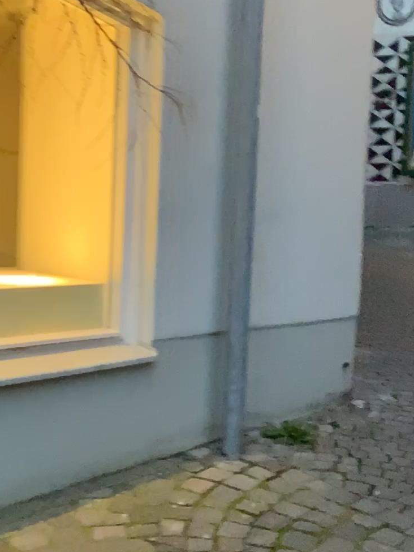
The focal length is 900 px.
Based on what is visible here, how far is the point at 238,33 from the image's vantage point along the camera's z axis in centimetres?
311

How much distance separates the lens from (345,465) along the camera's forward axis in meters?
3.29

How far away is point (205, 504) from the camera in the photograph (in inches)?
113

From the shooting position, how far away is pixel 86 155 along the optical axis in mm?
3175

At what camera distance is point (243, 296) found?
3.42 meters

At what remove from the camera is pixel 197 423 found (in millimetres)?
3345

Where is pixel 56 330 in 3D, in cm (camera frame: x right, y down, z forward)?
(-50, 18, 300)

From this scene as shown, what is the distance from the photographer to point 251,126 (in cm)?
323

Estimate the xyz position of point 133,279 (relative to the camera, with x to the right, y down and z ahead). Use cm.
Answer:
(-25, 1, 312)

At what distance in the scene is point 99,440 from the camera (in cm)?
301

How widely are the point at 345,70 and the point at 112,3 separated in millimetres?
1489

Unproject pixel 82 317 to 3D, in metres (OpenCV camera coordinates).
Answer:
(-0.42, 0.14, 3.08)

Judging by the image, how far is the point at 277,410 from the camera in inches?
147
